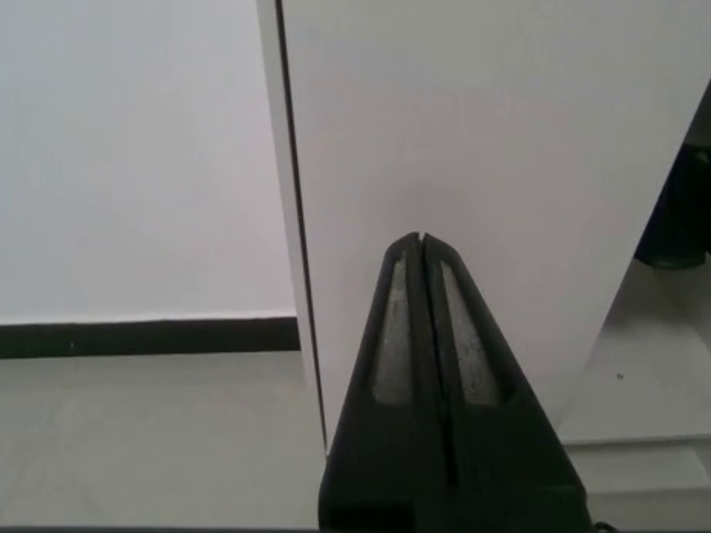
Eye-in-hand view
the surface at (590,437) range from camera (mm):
491
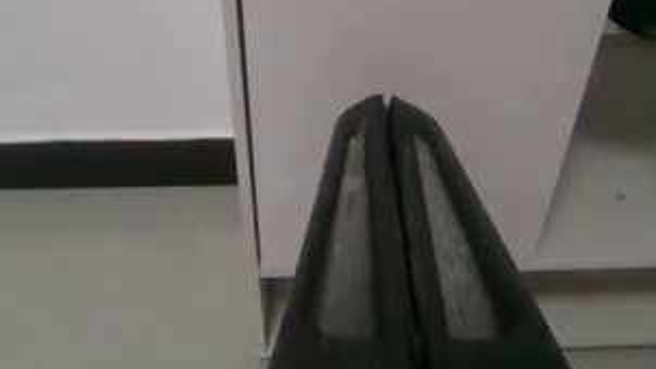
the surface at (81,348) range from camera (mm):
686
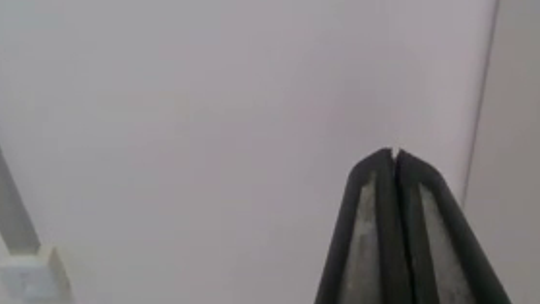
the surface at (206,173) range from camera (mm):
716
